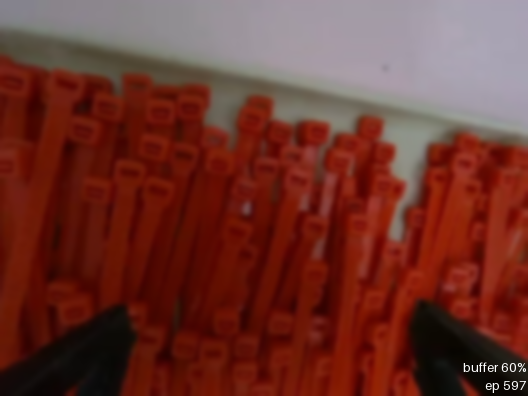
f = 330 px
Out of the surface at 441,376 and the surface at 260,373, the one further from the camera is the surface at 260,373.
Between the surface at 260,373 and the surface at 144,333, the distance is 47 millimetres.
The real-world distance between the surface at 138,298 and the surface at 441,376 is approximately 95 millimetres.
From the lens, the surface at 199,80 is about 115 millimetres away.
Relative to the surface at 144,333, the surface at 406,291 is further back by 21 millimetres.
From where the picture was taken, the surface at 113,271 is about 107 millimetres away.
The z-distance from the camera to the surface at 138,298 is 114 millimetres.
